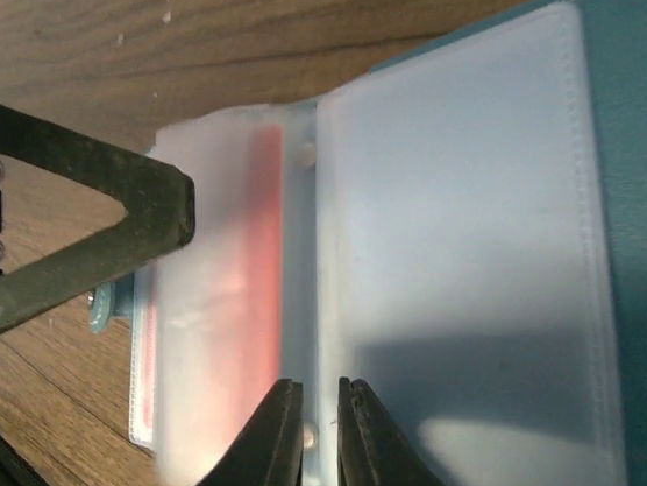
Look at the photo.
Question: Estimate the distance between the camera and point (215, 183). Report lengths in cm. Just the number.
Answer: 11.7

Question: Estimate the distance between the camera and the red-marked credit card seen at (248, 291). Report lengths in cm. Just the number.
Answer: 11.2

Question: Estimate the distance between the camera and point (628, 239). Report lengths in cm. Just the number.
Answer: 7.4

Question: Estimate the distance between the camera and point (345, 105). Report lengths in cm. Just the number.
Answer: 10.3

